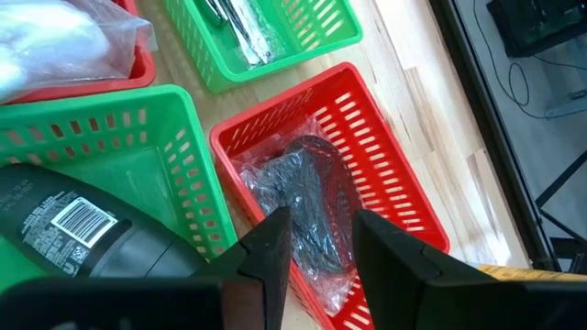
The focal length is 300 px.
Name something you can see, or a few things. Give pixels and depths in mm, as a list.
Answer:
- barcode [74, 228]: 130 mm

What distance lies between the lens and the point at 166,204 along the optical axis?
18.0 centimetres

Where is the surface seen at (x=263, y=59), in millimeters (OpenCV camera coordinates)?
(-22, -82, 224)

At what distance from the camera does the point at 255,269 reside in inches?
2.42

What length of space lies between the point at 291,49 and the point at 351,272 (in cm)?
17.7

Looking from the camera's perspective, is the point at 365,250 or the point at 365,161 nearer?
the point at 365,250

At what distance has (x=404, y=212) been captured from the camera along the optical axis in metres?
0.22

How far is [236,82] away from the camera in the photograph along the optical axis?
15.6 cm

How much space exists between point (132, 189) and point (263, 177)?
7.8 cm

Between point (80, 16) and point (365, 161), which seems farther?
point (365, 161)

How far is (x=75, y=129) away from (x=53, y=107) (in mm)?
19

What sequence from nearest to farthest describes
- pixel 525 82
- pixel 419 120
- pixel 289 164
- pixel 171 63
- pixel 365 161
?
1. pixel 289 164
2. pixel 171 63
3. pixel 365 161
4. pixel 419 120
5. pixel 525 82

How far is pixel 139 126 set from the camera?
0.507 ft

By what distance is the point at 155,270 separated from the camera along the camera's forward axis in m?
0.13

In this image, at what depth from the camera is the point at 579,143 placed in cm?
249.6

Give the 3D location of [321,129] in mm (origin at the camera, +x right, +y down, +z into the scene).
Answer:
(22, -30, 233)

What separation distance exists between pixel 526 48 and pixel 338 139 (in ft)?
8.66

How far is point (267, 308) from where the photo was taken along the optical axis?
0.06m
